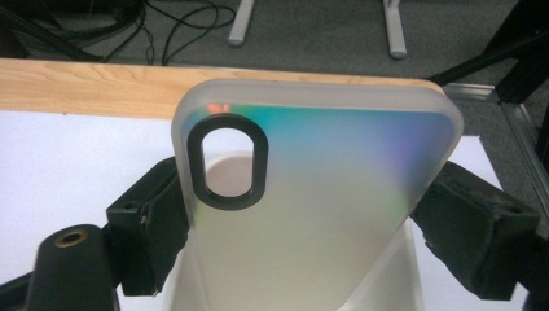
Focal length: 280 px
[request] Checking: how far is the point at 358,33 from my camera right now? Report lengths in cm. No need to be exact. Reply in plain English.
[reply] The point at 358,33 is at a depth of 142 centimeters.
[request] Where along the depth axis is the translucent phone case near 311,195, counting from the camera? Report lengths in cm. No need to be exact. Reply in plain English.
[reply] From the viewpoint of this photo, the translucent phone case near 311,195 is 8 centimeters away.
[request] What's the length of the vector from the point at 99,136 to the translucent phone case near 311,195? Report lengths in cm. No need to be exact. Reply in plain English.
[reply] The translucent phone case near 311,195 lies at a distance from the point at 99,136 of about 26 centimeters.
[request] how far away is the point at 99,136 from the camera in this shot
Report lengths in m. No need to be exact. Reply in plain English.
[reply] The camera sees the point at 99,136 at a depth of 0.26 meters.
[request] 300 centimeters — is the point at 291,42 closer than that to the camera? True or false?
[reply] true
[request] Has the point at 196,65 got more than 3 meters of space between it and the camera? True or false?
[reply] false
